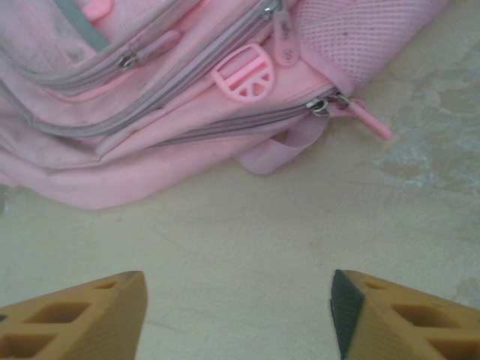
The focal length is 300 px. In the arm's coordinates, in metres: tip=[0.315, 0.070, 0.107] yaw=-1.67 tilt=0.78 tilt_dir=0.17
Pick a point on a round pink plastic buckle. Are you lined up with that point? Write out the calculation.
Round pink plastic buckle: pixel (244, 71)
Spot straight below the gripper: (281, 273)
Error right in the picture: about -0.009 m
Error up in the picture: about 0.109 m
Picture right, in the arm's axes = (cos(yaw), sin(yaw)) = (cos(-1.67), sin(-1.67)) = (-0.099, -0.995)
Picture up, in the arm's axes = (-sin(yaw), cos(yaw)) = (0.995, -0.099)
Move = error right * picture right + error up * picture up = -0.009 * (-0.099, -0.995) + 0.109 * (0.995, -0.099) = (0.109, -0.002) m
Goal = tip + move = (0.315, 0.070) + (0.109, -0.002) = (0.424, 0.068) m
Length of the move = sqrt(0.109^2 + (-0.002)^2) = 0.109 m
Lined up (within 0.02 m)? 0.109 >= 0.02, so no
